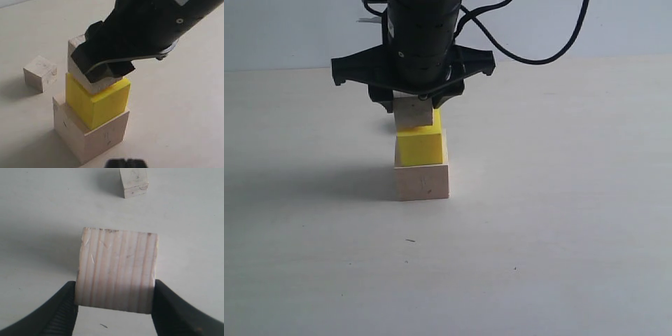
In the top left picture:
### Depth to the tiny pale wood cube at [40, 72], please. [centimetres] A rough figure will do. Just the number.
55

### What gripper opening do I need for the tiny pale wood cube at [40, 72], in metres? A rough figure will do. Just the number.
0.05

